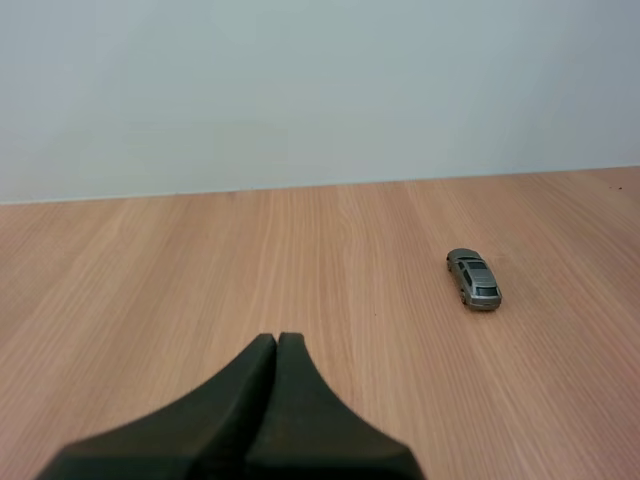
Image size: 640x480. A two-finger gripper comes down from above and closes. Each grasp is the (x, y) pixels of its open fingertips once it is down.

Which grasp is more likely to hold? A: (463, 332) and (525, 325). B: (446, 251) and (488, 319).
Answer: B

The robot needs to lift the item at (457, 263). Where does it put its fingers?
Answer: [[442, 282], [498, 279]]

